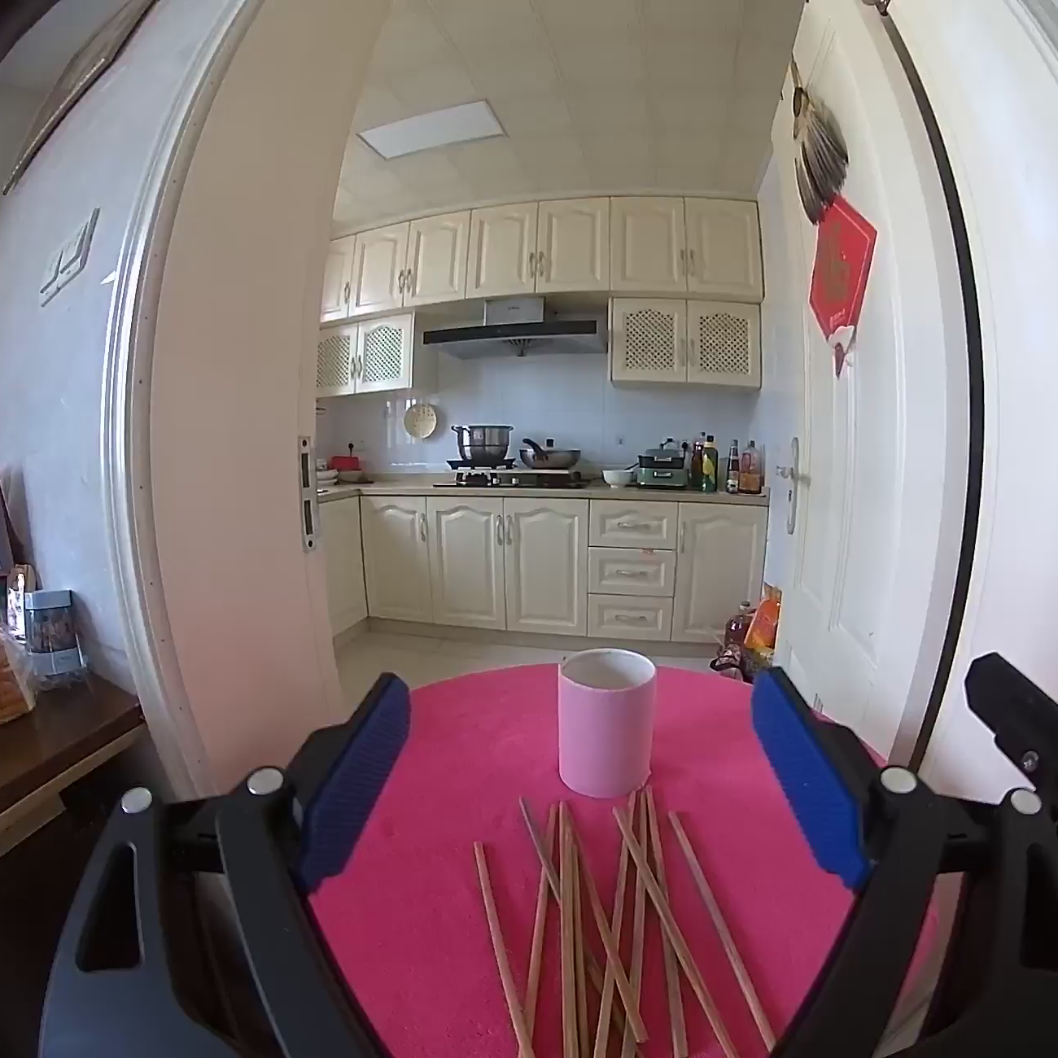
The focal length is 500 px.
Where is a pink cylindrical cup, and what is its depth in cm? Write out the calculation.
Pixel: (605, 725)
Edges: (558, 723), (653, 723)
Size in pixels = 653 − 558 = 95 px
Physical size ≈ 7.8 cm
Distance = focal length × physical size / size in pixels = 500 × 7.8 / 95 = 41.1 cm
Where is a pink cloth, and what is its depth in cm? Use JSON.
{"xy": [453, 774], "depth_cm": 41.0}
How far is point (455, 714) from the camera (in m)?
0.52
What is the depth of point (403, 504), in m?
2.47
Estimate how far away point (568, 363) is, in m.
2.68
